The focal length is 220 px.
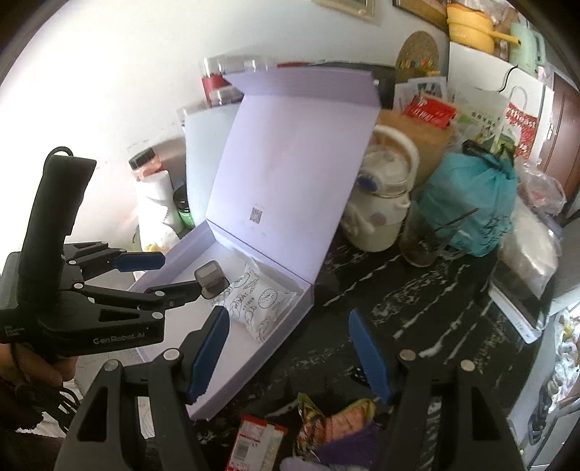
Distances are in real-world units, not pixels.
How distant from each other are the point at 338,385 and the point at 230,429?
0.153 meters

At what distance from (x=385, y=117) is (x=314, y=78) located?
17.1 centimetres

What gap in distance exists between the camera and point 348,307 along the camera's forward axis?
0.306 metres

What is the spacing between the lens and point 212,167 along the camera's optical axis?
1.131 ft

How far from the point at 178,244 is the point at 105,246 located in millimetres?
177

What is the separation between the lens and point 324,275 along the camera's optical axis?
344 millimetres

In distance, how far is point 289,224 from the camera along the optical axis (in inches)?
10.85

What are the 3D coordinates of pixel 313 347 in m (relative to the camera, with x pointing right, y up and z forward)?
(0.034, -0.129, 0.276)

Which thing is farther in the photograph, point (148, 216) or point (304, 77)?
point (148, 216)

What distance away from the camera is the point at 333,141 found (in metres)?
0.231

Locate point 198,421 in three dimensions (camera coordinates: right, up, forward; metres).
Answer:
(-0.121, -0.230, 0.214)

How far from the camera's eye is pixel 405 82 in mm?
390

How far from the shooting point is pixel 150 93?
306 millimetres

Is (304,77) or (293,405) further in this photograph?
(293,405)

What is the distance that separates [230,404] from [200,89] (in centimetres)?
57.2

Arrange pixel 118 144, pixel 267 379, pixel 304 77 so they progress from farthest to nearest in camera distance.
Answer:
1. pixel 118 144
2. pixel 267 379
3. pixel 304 77

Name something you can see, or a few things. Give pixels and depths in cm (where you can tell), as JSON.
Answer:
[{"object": "glass cup", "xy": [424, 235]}, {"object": "box", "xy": [254, 348]}, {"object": "teal bag", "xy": [471, 199], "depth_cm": 25.0}, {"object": "cream kettle", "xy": [381, 203], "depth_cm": 27.0}, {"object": "red-and-white packet", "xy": [257, 442]}]

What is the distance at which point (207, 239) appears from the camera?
1.277 ft
